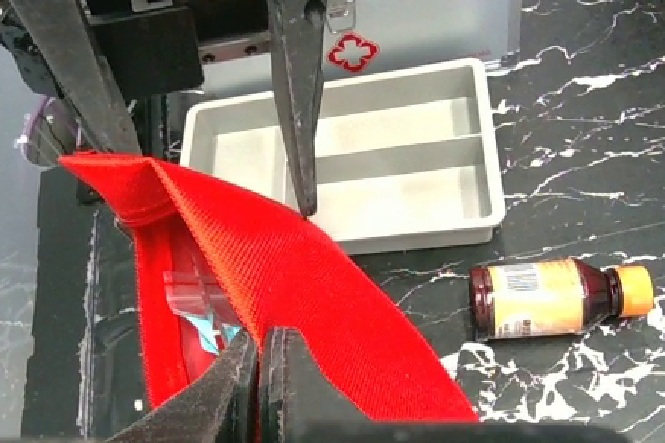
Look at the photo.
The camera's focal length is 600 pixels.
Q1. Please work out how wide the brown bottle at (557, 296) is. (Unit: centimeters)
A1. Probably around 4.1 cm.

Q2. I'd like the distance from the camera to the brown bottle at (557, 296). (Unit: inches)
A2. Somewhere near 13.2 in.

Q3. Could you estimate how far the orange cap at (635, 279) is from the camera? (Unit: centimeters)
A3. Around 33.5 cm.

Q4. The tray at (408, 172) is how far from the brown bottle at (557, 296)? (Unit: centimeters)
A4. Somewhere around 15.3 cm.

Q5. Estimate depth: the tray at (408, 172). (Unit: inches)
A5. Its depth is about 17.5 in.

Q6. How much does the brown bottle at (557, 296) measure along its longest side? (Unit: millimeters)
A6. Approximately 100 mm.

